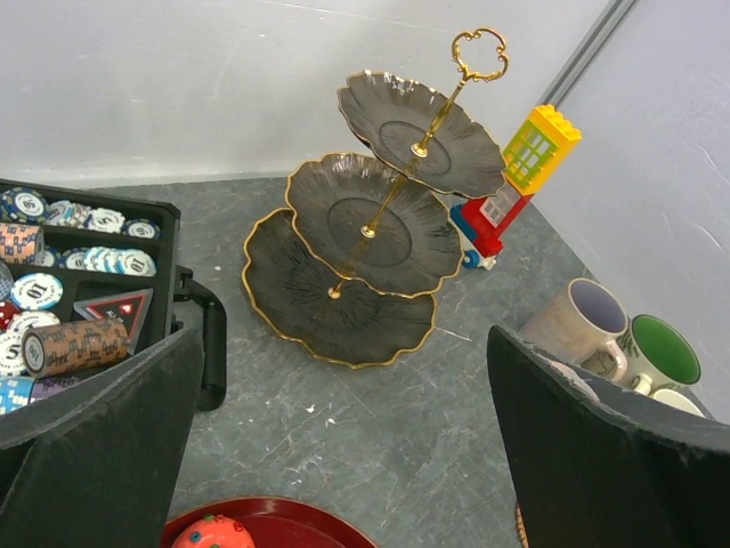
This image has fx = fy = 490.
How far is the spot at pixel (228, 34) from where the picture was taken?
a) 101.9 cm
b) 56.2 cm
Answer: b
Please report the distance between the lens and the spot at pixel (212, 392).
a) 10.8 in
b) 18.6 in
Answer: b
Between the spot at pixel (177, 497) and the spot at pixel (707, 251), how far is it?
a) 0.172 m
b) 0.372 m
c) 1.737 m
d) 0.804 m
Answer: d
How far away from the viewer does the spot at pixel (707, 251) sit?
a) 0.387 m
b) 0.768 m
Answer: b
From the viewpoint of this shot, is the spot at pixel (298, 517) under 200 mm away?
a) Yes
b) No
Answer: b
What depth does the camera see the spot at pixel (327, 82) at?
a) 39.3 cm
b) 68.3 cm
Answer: b
